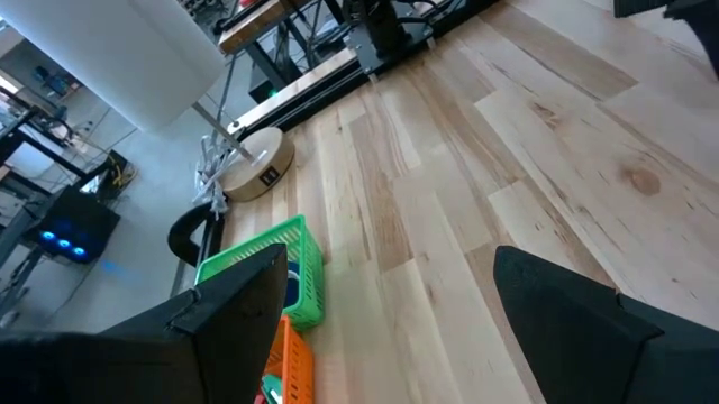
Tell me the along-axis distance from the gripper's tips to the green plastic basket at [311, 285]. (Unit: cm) 21.7cm.
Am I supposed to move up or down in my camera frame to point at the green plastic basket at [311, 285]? Down.
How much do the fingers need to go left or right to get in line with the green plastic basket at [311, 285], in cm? Left 6.1cm.
